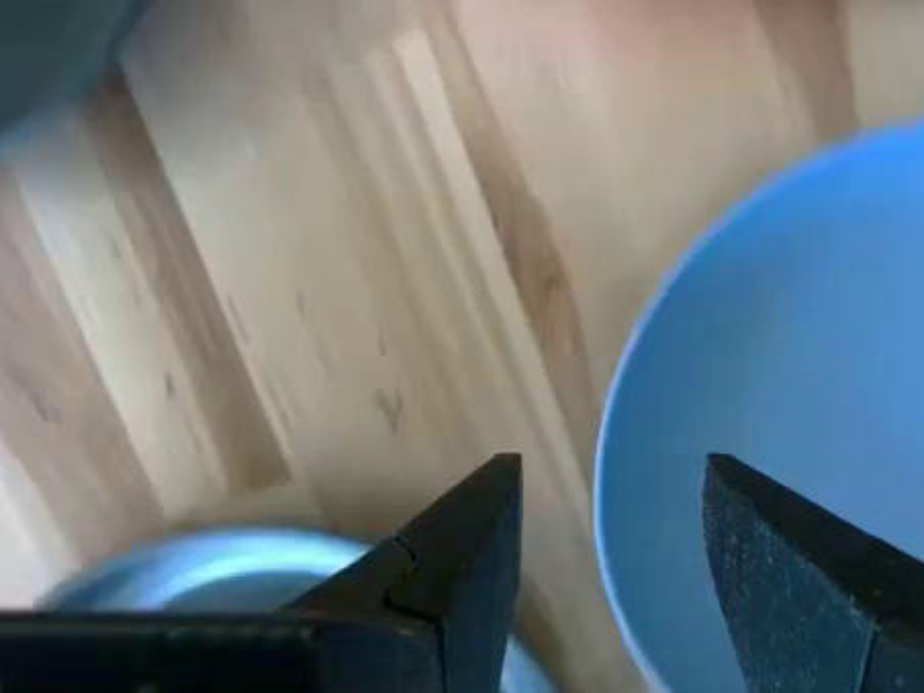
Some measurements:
1. Which way, left or right, should the dark grey plate near (5,54) be pushed, as seen from the camera, to bring it to the middle of the picture?
Right
2. Sorting the image centre and the dark grey plate near (5,54) by x descending, which comes first, the centre or the object?
The centre
3. To drag the light blue plate near (920,336) away from the centre of the photo, which way should it be pulled, left or right?
Right
